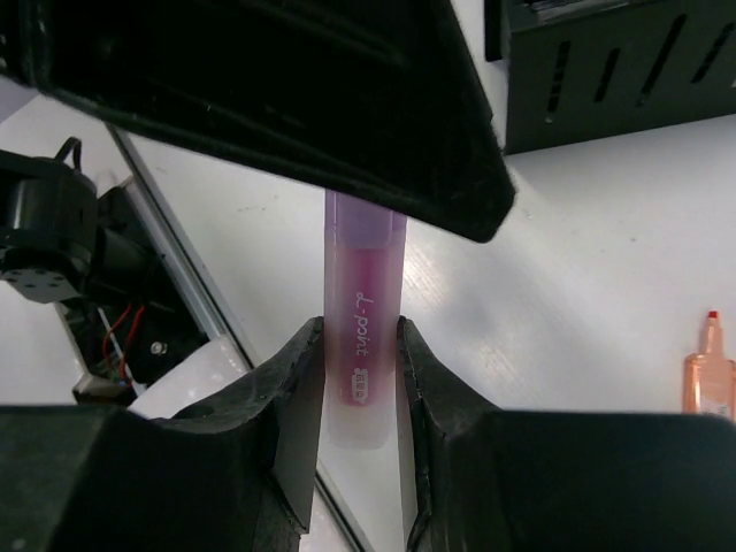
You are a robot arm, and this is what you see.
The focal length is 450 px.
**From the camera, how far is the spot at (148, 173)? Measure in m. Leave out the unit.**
0.456

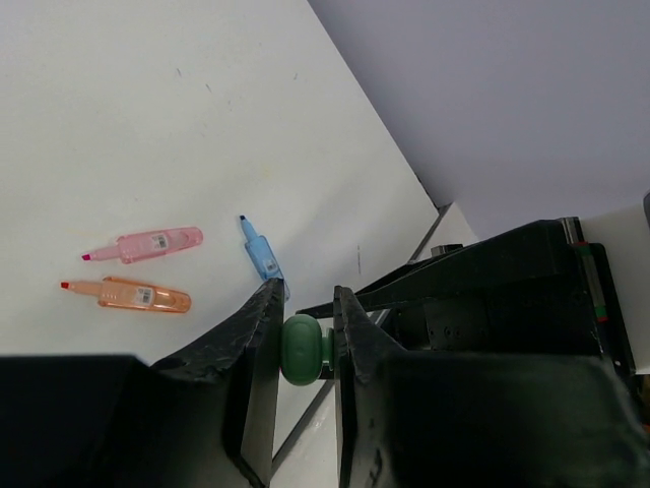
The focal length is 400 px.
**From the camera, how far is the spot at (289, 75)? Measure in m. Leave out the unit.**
0.571

